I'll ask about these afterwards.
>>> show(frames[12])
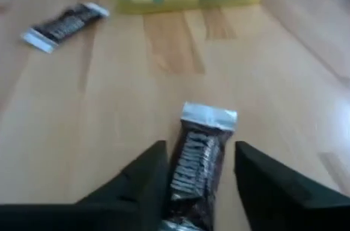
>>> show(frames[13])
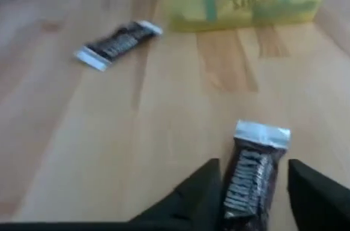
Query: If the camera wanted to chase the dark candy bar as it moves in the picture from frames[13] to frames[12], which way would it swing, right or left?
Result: left
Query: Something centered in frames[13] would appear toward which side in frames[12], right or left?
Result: left
